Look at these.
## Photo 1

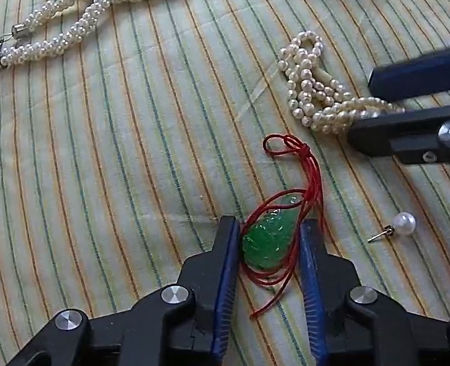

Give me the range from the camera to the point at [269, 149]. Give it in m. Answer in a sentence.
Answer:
The distance from the camera to the point at [269, 149] is 0.129 meters.
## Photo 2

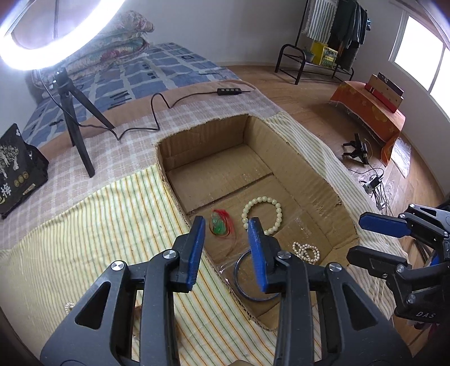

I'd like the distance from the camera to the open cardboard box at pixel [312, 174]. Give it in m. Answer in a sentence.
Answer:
The distance from the camera to the open cardboard box at pixel [312, 174] is 0.221 meters.
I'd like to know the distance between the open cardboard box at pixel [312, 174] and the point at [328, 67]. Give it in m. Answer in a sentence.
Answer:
From the open cardboard box at pixel [312, 174] to the point at [328, 67] it is 2.208 meters.
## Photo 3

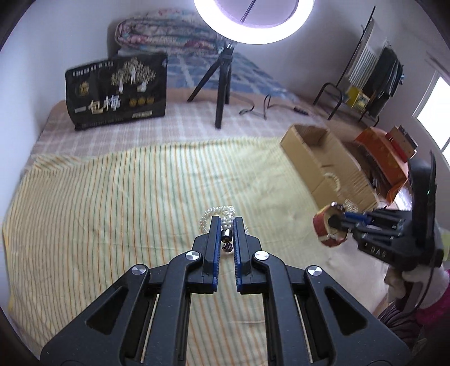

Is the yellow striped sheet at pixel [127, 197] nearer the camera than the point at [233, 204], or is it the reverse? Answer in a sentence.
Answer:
In this photo, of the yellow striped sheet at pixel [127, 197] and the point at [233, 204], the one closer to the camera is the yellow striped sheet at pixel [127, 197].
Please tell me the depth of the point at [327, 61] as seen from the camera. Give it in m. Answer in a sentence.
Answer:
The point at [327, 61] has a depth from the camera of 1.535 meters.
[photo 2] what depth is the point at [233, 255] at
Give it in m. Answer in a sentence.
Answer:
The point at [233, 255] lies at roughly 0.197 meters from the camera.
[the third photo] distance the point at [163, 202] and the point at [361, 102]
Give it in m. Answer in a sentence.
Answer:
A straight line from the point at [163, 202] to the point at [361, 102] would be 2.574 meters long.
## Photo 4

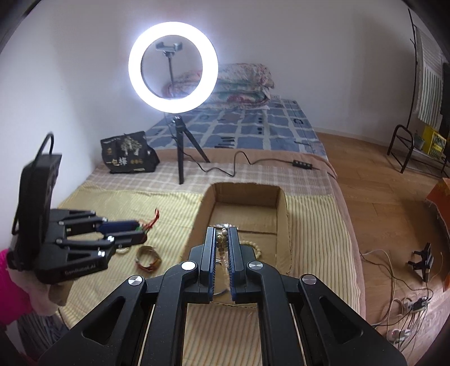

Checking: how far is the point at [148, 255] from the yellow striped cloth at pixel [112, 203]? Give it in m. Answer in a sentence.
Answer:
Measured in 3D, the distance from the point at [148, 255] to the yellow striped cloth at pixel [112, 203] is 0.252 meters.
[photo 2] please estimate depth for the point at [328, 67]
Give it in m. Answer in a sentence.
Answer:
Measured from the camera, the point at [328, 67] is 1.540 meters away.
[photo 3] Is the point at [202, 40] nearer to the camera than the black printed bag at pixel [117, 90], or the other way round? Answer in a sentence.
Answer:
Between the point at [202, 40] and the black printed bag at pixel [117, 90], the nearer to the camera turns out to be the black printed bag at pixel [117, 90].
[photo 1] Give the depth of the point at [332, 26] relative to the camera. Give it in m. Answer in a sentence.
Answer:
The photo places the point at [332, 26] at a depth of 0.146 meters.
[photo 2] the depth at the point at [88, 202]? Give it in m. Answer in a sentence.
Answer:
Along the camera's viewing axis, the point at [88, 202] is 0.210 meters out.
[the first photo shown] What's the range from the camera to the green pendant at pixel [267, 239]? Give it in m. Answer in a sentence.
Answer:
The green pendant at pixel [267, 239] lies at roughly 0.120 meters from the camera.
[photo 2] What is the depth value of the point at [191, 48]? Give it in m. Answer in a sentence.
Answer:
The range from the camera to the point at [191, 48] is 1.230 meters.
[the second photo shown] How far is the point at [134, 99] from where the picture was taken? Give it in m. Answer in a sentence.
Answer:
The range from the camera to the point at [134, 99] is 0.390 meters.
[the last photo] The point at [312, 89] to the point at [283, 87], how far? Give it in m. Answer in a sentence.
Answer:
The vector from the point at [312, 89] to the point at [283, 87] has a length of 0.286 meters.
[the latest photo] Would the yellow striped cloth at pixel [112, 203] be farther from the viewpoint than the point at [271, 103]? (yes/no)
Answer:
No.
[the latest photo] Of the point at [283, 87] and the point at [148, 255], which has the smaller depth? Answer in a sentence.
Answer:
Weighing the point at [283, 87] against the point at [148, 255] for camera distance, the nearer is the point at [148, 255].
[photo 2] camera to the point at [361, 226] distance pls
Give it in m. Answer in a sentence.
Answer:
Along the camera's viewing axis, the point at [361, 226] is 0.123 meters out.
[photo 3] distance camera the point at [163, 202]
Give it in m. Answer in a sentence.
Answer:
The camera sees the point at [163, 202] at a depth of 0.244 meters.
